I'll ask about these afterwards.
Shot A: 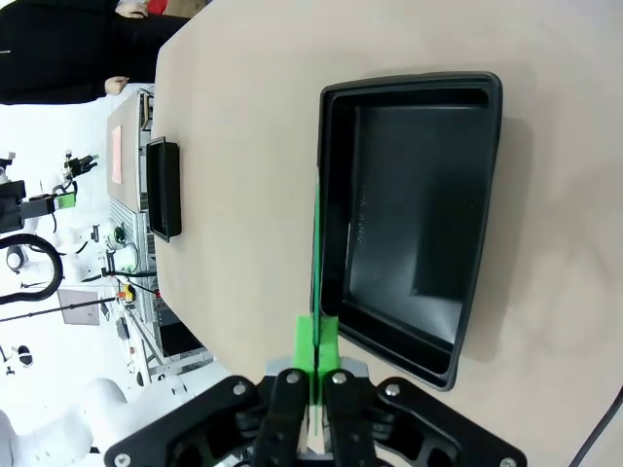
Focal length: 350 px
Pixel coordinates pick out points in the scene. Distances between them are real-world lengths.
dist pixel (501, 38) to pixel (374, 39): 107 millimetres.
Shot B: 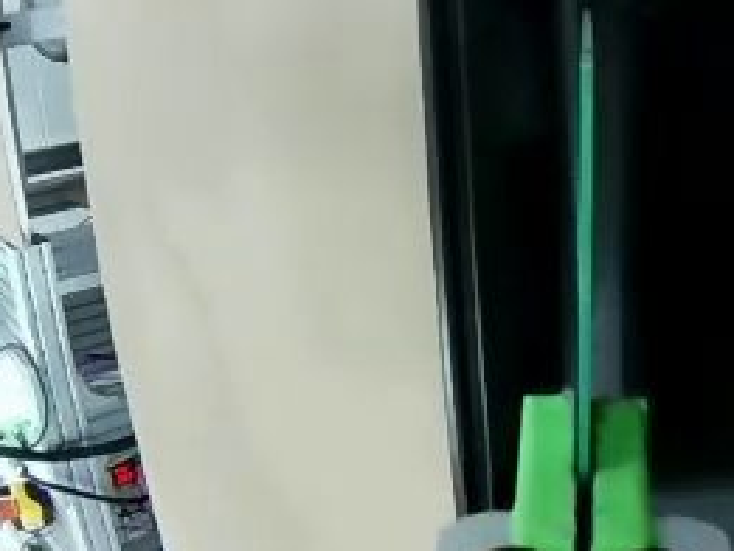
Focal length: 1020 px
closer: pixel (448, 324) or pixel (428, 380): Pixel (448, 324).
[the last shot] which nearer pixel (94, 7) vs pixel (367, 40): Pixel (367, 40).
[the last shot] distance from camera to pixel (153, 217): 448 millimetres.
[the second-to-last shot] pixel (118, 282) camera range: 1988 millimetres.
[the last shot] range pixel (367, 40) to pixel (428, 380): 99 millimetres.
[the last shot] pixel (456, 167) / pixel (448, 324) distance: 35 millimetres.
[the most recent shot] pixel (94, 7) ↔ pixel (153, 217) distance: 106 millimetres.
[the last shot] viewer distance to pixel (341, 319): 326 millimetres.
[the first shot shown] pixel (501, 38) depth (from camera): 167 millimetres.
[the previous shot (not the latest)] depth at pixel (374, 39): 241 millimetres.
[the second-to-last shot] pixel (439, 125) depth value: 212 millimetres.
